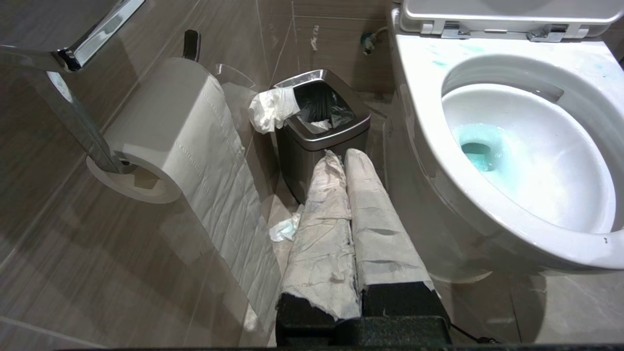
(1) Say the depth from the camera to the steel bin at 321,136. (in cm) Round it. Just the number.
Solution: 66
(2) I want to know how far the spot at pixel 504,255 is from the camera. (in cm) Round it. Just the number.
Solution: 42
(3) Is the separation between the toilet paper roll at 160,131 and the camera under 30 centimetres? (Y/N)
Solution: Y
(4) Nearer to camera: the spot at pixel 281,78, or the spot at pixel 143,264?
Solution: spot at pixel 143,264
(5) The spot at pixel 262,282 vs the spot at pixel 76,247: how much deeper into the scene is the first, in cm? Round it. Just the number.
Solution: 24
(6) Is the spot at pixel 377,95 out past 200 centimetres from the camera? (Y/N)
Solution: N
